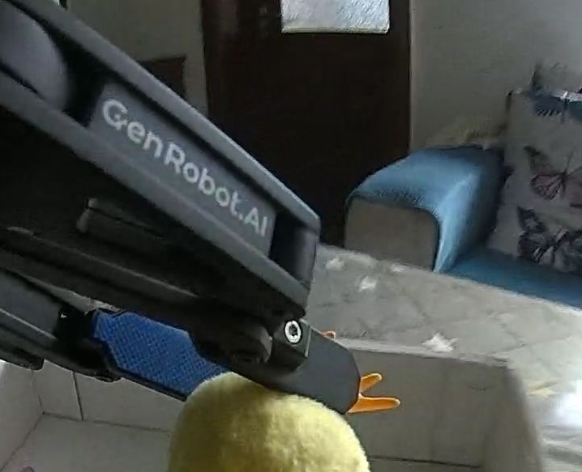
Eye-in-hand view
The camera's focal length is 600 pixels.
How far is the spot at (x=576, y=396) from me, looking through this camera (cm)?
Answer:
37 cm.
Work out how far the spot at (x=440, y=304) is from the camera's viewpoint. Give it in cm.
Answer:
50 cm.
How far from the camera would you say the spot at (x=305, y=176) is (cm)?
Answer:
242 cm.
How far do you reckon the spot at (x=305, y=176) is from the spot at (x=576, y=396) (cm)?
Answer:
208 cm.
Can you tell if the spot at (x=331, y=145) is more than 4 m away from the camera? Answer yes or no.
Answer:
No.
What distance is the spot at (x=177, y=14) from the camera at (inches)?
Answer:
92 in.
